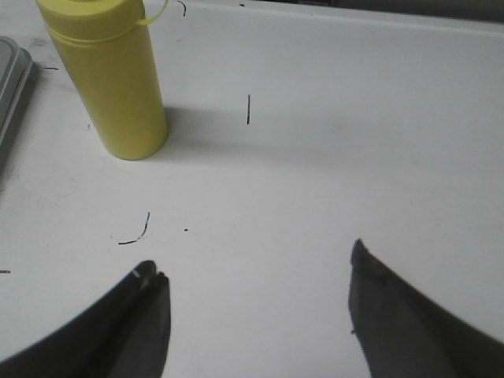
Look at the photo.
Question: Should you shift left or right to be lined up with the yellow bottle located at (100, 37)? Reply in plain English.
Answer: The lateral correction needed for the yellow bottle located at (100, 37) is to the left.

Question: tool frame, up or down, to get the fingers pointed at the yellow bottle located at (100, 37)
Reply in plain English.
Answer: For pointing at the yellow bottle located at (100, 37), the required vertical shift in the gripper's own frame is up.

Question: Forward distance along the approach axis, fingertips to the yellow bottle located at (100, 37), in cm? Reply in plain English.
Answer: The fingertips would draw even with the yellow bottle located at (100, 37) after a forward move of 15.4 centimeters.

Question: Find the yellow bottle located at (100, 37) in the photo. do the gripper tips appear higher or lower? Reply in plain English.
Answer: The gripper tips are lower in the photo.

